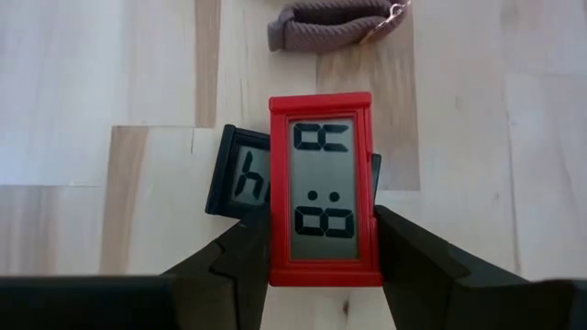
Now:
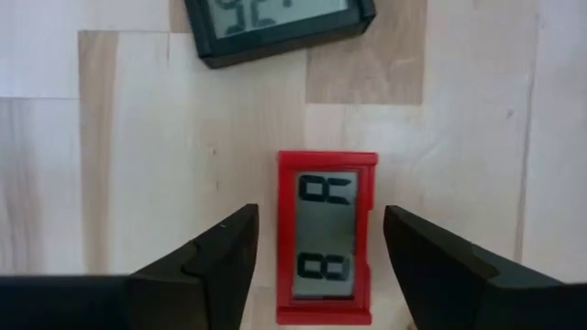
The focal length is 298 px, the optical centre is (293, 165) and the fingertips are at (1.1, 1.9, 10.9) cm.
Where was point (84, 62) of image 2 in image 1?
[115, 154]
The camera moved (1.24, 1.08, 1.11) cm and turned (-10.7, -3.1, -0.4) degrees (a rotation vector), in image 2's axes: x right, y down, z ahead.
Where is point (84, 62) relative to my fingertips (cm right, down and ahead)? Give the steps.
In image 1: (115, 154)
Lens distortion: small
Without the rotation = (115, 154) rotated by (10.7, 3.1, 0.4) degrees = (132, 97)
Disparity in x = 132 - 84 = 48 px
Pixels from centre = 132 - 293 = -161 px
Depth = (focal length · move right - pixels from centre · move ahead) / disparity = (298 · 1.24 - (-161) · 1.11) / 48 = (369.52 - (-178.71)) / 48 = 548.23 / 48 = 11.4 cm
Right of the camera = (x - centre x) · depth / focal length = (84 - 293) · 11.4 / 298 = -8.0 cm
Down from the camera = (y - centre y) · depth / focal length = (62 - 165) · 11.4 / 298 = -3.9 cm
Offset = (right, down, depth) - fingertips = (-8.0, -3.9, 11.4) - (1.1, 1.9, 10.9) = (-9.1, -5.8, 0.5) cm
Is that point where the fingertips would close? no
